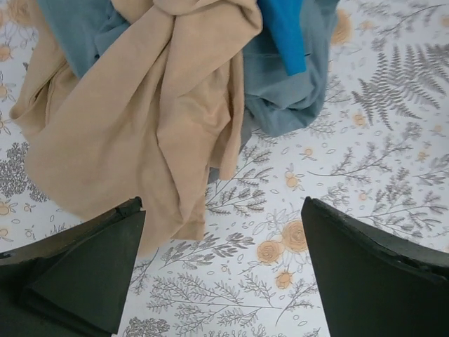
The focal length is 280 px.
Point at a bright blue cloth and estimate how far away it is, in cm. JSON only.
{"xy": [279, 13], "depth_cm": 19.4}
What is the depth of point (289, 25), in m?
0.196
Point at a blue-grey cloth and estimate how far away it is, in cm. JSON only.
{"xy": [284, 103], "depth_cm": 24.9}
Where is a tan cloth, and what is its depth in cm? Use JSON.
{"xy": [137, 128], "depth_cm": 22.7}
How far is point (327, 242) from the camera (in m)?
0.113
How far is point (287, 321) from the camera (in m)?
0.329
